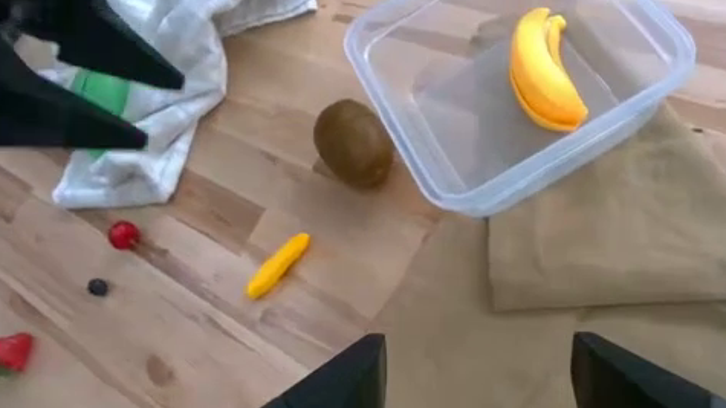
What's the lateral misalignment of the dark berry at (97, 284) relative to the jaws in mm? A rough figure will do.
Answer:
Roughly 305mm to the left for the dark berry at (97, 284).
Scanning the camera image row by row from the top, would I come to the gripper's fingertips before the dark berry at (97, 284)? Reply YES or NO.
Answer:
NO.
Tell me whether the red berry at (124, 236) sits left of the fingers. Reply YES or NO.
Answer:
YES.
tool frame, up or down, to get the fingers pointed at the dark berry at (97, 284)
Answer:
In the tool frame, the vertical direction toward the dark berry at (97, 284) is down.
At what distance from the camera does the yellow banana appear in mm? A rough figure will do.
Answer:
That's 329mm.
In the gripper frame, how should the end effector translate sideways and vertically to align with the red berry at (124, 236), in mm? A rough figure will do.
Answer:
In the gripper's own frame, pointing the fingers straight at the red berry at (124, 236) calls for a shift of 281mm to the left and 67mm down.
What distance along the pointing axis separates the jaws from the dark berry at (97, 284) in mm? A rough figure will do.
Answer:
Approximately 295mm.
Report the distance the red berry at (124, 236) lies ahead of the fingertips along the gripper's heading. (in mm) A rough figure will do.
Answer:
Something like 310mm.
